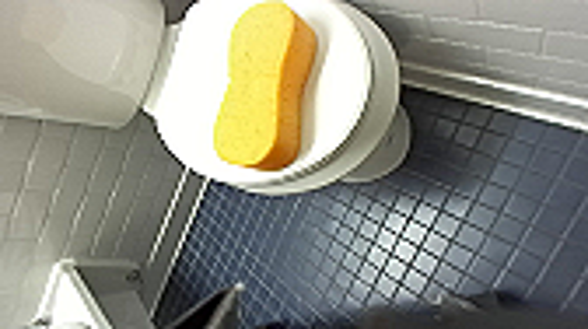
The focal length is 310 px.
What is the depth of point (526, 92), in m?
0.585
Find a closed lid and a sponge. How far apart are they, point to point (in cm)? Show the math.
Closed lid: pixel (348, 89), depth ≈ 40.4 cm
Sponge: pixel (257, 82), depth ≈ 41.4 cm
Offset in the image plane ≈ 12.2 cm
Depth offset = 41.4 - 40.4 = 1.0 cm
Total distance = √(offset in the image plane² + depth offset²) = √(12.2² + 1.0²) = 12.2 cm
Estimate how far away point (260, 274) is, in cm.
101.8
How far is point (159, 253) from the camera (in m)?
1.240
